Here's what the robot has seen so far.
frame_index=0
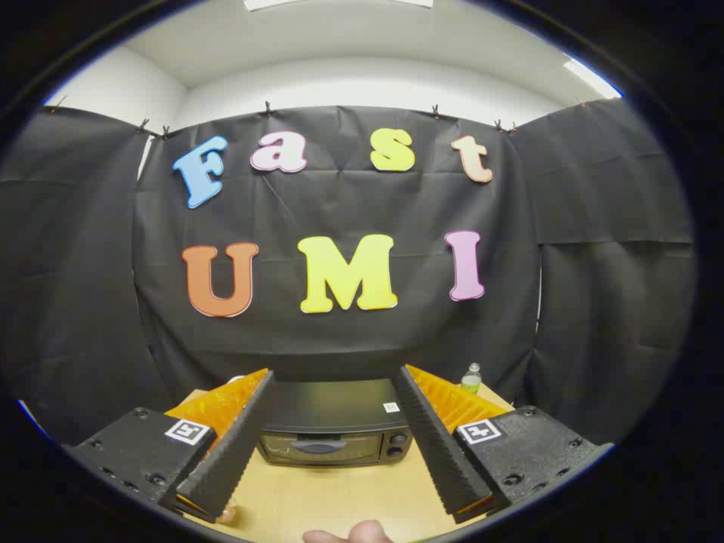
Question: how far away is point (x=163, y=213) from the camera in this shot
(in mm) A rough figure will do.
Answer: It's roughly 745 millimetres from the lens.

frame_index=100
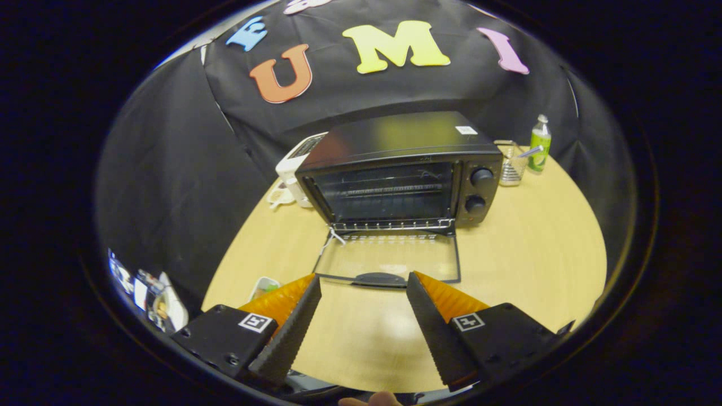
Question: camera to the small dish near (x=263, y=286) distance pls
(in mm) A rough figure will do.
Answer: 281 millimetres from the camera.

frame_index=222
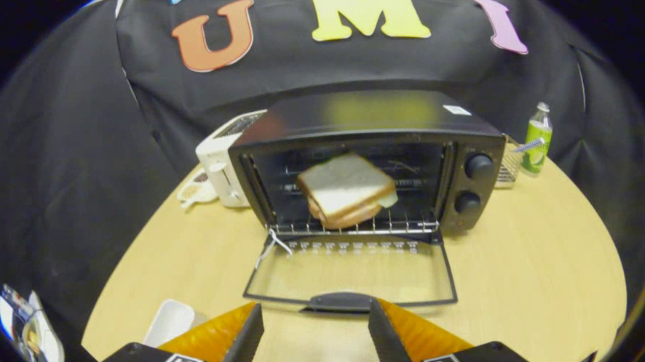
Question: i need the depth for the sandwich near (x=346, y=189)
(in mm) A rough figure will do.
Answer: Estimated at 298 millimetres.

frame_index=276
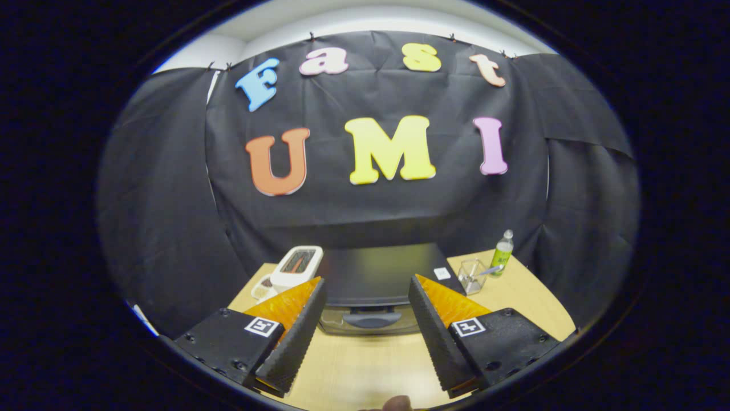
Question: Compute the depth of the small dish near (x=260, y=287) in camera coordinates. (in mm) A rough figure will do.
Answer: 503 millimetres from the camera.

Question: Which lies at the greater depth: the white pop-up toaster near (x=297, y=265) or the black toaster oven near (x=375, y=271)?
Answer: The white pop-up toaster is deeper.

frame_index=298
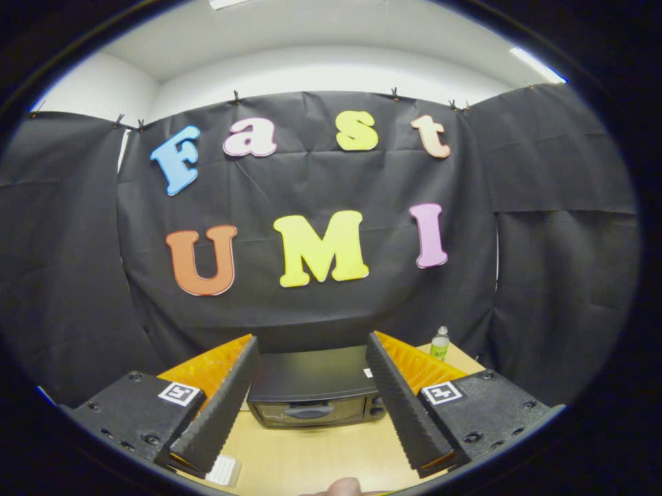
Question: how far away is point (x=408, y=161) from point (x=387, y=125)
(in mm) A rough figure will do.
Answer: Just about 250 millimetres.

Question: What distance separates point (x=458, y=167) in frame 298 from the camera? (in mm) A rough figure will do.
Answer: Roughly 957 millimetres from the viewpoint.

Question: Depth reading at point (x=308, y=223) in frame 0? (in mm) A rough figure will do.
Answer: 857 millimetres from the camera.

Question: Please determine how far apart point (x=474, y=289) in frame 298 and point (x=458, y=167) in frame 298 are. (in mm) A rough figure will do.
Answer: Looks like 739 millimetres.

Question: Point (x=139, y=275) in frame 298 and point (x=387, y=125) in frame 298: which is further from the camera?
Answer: Point (x=387, y=125) in frame 298, by depth.

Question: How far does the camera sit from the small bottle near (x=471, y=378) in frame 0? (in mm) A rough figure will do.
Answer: Roughly 592 millimetres from the viewpoint.

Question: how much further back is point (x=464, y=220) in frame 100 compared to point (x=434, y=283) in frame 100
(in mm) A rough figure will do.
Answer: Depth difference is 188 millimetres.

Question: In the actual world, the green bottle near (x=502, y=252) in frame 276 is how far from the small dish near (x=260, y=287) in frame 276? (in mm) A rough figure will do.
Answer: It comes to 836 millimetres.

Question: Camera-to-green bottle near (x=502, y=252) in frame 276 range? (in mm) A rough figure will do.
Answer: Looks like 470 millimetres.

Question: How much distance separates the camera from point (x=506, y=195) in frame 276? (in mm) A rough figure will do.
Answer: The depth is 770 millimetres.

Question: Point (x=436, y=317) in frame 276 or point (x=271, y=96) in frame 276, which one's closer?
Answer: Looks like point (x=436, y=317) in frame 276.

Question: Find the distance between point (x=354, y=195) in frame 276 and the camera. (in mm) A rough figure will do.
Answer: I'd say 751 millimetres.

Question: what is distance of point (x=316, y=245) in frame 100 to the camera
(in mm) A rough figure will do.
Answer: 404 millimetres.

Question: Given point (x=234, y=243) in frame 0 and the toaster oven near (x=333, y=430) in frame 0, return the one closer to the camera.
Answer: Looks like the toaster oven near (x=333, y=430) in frame 0.

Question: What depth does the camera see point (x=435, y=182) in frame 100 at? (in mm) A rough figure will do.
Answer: It's 392 millimetres away.

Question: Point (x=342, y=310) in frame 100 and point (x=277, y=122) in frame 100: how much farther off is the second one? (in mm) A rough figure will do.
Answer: 384 millimetres, approximately.

